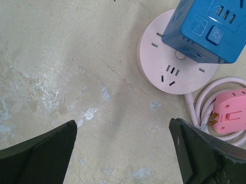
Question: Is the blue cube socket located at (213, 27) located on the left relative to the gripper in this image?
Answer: No.

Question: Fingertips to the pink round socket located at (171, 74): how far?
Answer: Roughly 8.8 cm.

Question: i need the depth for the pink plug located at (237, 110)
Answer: Depth: 22.0 cm.

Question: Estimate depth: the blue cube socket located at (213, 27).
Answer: About 13.5 cm from the camera.

